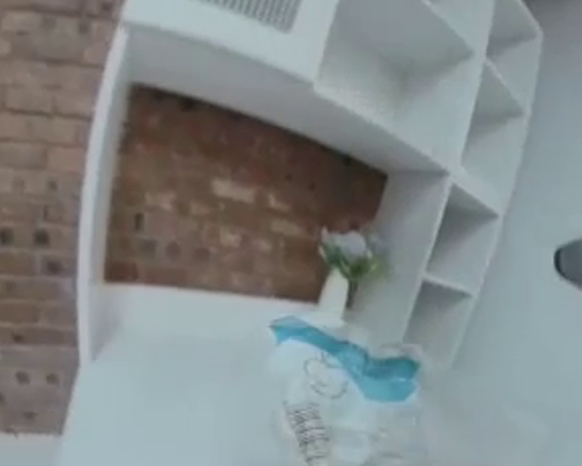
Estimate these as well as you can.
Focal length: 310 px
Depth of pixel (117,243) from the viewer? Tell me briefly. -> 681 mm, roughly.
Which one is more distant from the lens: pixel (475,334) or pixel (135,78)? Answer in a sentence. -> Pixel (475,334) sits farther back.
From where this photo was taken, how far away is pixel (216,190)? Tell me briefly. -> About 772 mm.
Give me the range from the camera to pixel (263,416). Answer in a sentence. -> Its depth is about 407 mm.
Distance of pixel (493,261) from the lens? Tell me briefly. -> Depth: 1103 mm.
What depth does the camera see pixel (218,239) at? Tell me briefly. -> About 788 mm from the camera.
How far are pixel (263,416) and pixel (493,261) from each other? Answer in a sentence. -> That's roughly 1118 mm.
